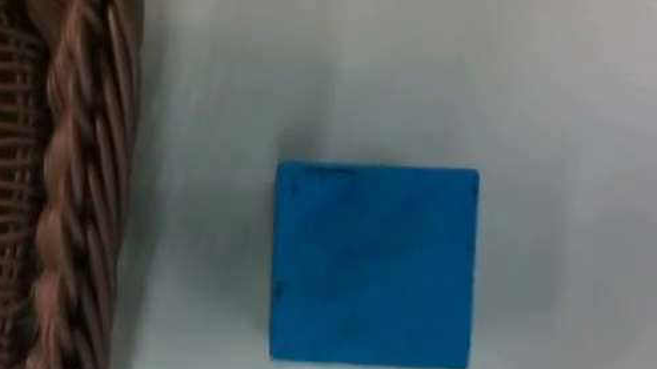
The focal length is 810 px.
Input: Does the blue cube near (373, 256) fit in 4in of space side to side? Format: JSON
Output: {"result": true}
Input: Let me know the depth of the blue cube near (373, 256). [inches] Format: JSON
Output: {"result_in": 7.9}
